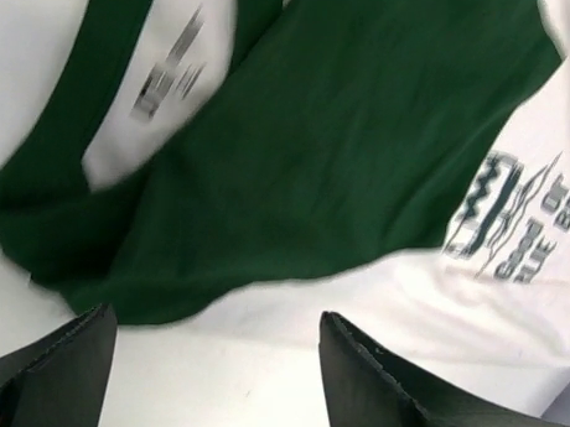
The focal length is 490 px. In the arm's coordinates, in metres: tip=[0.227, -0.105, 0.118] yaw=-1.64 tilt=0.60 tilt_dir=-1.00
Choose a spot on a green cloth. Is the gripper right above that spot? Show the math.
Green cloth: pixel (332, 156)
Where the gripper would land: (117, 196)
Offset right in the image ≈ 0.123 m
Offset up in the image ≈ 0.003 m
Image right, in the arm's axes = (cos(yaw), sin(yaw)) = (cos(-1.64), sin(-1.64)) = (-0.069, -0.998)
Image up, in the arm's axes = (-sin(yaw), cos(yaw)) = (0.998, -0.069)
Move = offset right × image right + offset up × image up = 0.123 × (-0.069, -0.998) + 0.003 × (0.998, -0.069) = (-0.005, -0.123) m
Goal = tip + move = (0.227, -0.105) + (-0.005, -0.123) = (0.222, -0.228) m
Length of the move = √((-0.005)² + (-0.123)²) = 0.123 m
Lined up (within 0.02 m)? 0.123 ≥ 0.02, so no
